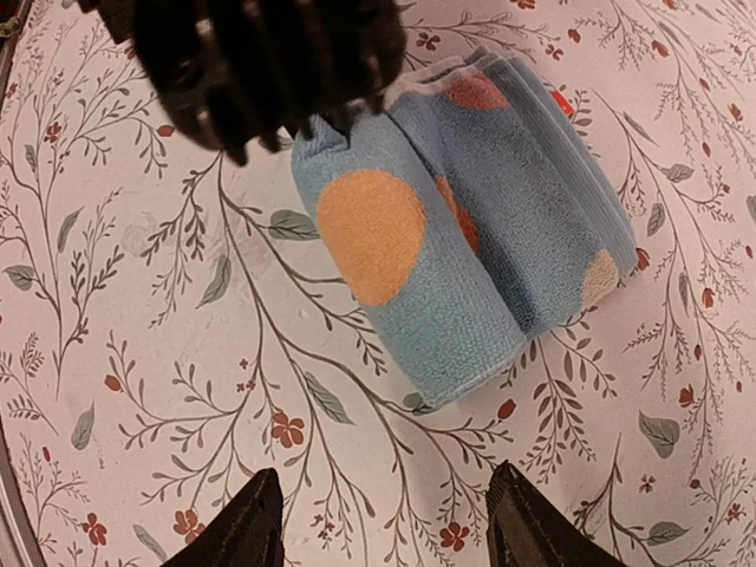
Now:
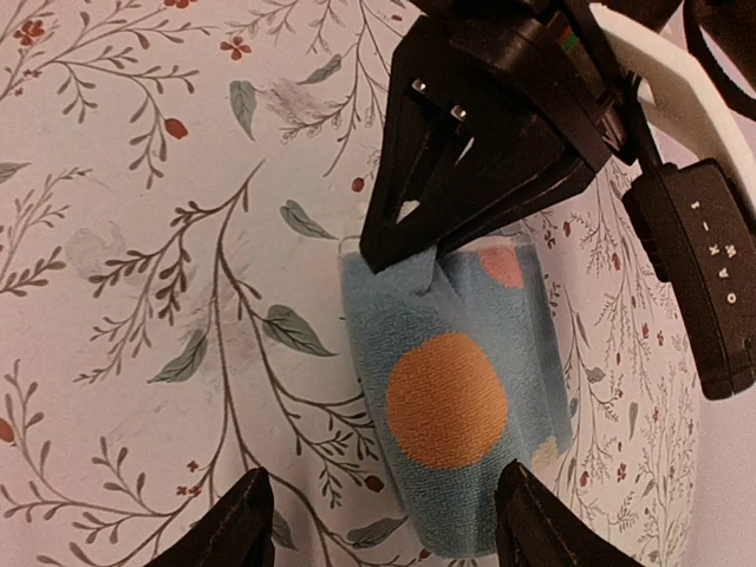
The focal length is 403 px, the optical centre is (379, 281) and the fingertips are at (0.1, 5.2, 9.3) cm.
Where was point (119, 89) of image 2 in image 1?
[121, 129]
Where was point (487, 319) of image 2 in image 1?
[477, 148]
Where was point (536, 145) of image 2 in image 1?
out of view
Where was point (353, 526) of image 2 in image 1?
[406, 391]
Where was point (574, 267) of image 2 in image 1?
[600, 68]
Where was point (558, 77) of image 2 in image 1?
out of view
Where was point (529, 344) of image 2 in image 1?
[538, 157]
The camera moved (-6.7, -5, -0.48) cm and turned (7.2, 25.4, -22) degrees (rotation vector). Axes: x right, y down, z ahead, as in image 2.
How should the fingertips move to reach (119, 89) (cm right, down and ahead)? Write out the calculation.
Same point in image 1: (121, 129)
Lens distortion: noticeable, but triangulation still works here
With the camera's turn undone = (121, 129) rotated by (-7.2, -25.4, 22) degrees = (-95, -32)
Shift in x = -95 - 119 = -214 px
Pixels from centre = -95 - 379 = -474 px
Depth = (focal length * move right - pixels from centre * move ahead) / shift = (403 * (-6.7) - (-474) * (-0.48)) / (-214) = (-2700.1 - 227.52) / (-214) = -2927.62 / (-214) = 13.7 cm
Right of the camera ~ -11.4 cm
Down from the camera ~ -8.4 cm
Offset = (right, down, depth) - fingertips = (-11.4, -8.4, 13.7) - (0.1, 5.2, 9.3) = (-11.5, -13.6, 4.4) cm
Is that point where the fingertips would close? no
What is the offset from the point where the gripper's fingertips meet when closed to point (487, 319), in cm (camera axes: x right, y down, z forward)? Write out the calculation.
Same point in image 1: (477, 148)
Lens distortion: small
With the camera's turn undone = (477, 148) rotated by (-7.2, -25.4, 22) degrees = (330, 215)
Shift in x = 330 - 487 = -157 px
Pixels from centre = 330 - 379 = -49 px
Depth = (focal length * move right - pixels from centre * move ahead) / shift = (403 * (-6.7) - (-49) * (-0.48)) / (-157) = (-2700.1 - 23.52) / (-157) = -2723.62 / (-157) = 17.3 cm
Right of the camera = (x - centre x) * depth / focal length = (487 - 379) * 17.3 / 403 = 4.6 cm
Down from the camera = (y - centre y) * depth / focal length = (319 - 281) * 17.3 / 403 = 1.6 cm
Offset = (right, down, depth) - fingertips = (4.6, 1.6, 17.3) - (0.1, 5.2, 9.3) = (4.5, -3.6, 8.0) cm
Is that point where the fingertips would close? no
